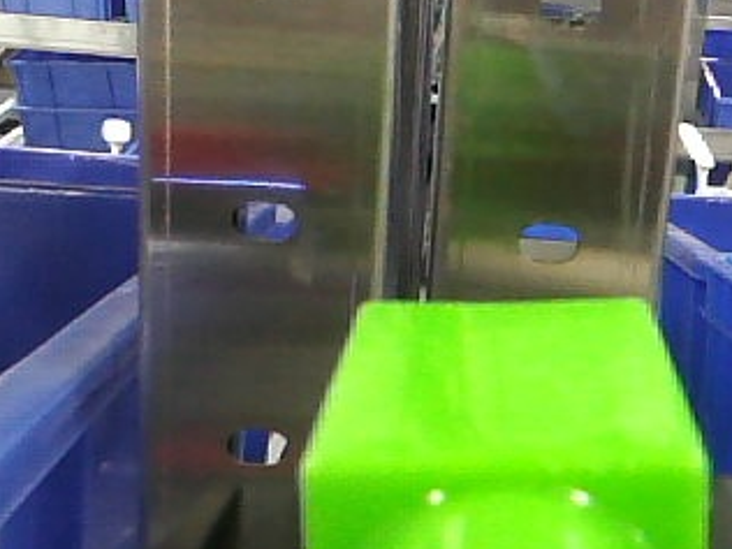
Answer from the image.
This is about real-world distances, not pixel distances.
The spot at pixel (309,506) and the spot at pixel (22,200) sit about 44.3 centimeters from each other.
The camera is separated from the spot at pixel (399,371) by 10.4 centimeters.
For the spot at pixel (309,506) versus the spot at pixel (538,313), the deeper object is the spot at pixel (538,313).
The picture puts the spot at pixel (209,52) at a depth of 21.6 centimeters.
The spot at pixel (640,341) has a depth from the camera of 10.7 centimeters.
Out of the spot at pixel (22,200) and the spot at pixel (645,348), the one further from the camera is the spot at pixel (22,200).
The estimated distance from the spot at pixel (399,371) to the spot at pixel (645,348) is 2.3 centimeters.
